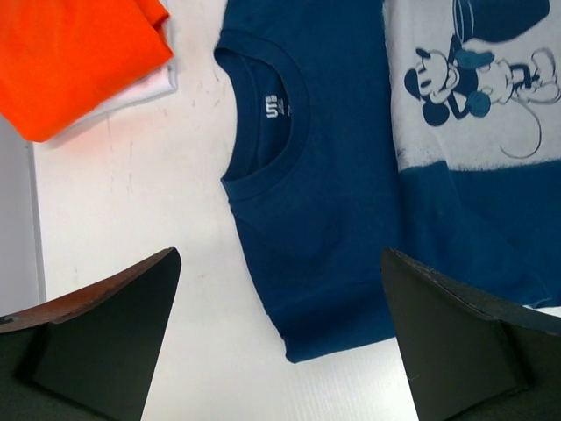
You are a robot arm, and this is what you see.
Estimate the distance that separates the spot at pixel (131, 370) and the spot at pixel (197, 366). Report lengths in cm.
About 27.1cm.

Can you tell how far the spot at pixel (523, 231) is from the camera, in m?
I'd say 0.284m.

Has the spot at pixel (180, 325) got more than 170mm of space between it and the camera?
Yes.

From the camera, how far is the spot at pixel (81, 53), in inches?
13.6in from the camera.

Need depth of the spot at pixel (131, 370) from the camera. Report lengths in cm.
Roughly 10.3cm from the viewpoint.

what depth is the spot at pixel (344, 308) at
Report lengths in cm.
31.1cm from the camera.

